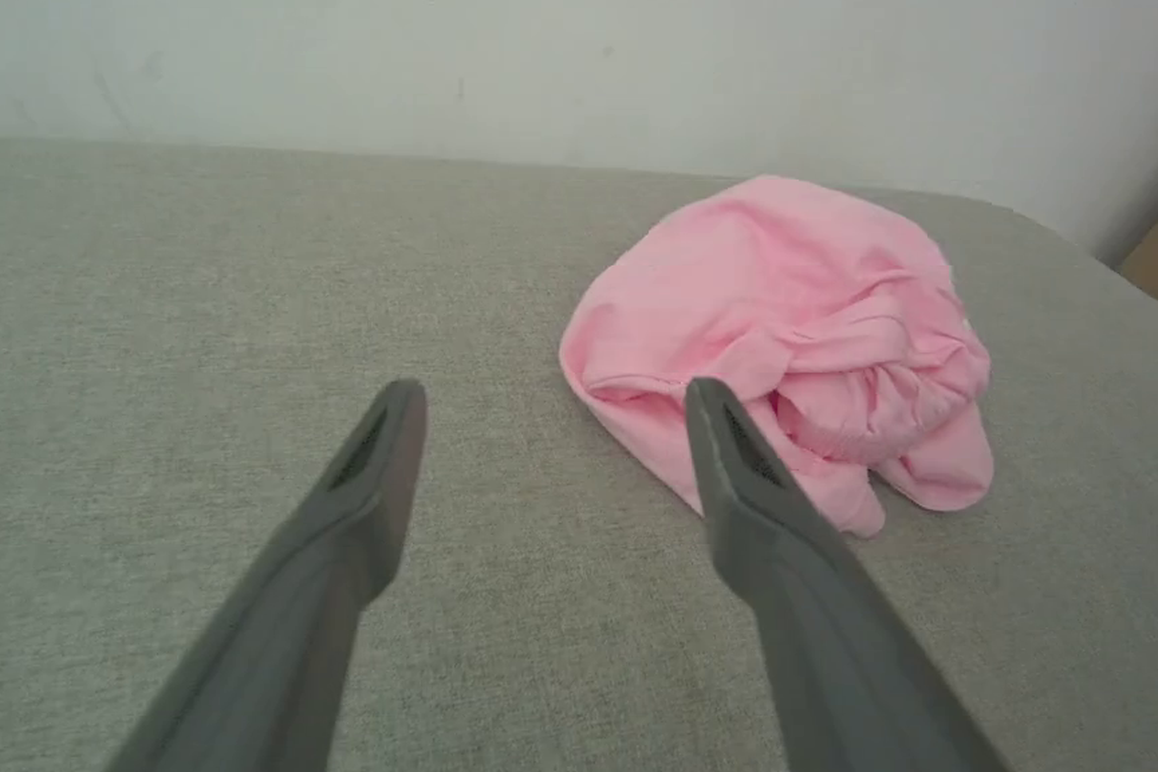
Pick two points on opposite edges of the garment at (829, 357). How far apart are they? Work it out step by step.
True size ≈ 15.8 cm
Edges: (571, 319), (987, 381)
Apparent size = sqrt((987 - 571)^2 + (381 - 319)^2) = 421 px
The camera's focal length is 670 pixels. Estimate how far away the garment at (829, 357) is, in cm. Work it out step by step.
Distance from the camera = focal length * true size / apparent size = 670 * 15.8 / 421 = 25.1 cm
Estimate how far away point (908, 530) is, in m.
0.254
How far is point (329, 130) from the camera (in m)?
0.555
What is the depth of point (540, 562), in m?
0.208
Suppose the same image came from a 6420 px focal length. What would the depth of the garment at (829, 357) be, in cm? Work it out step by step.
Distance from the camera = focal length * true size / apparent size = 6420 * 15.8 / 421 = 240.9 cm
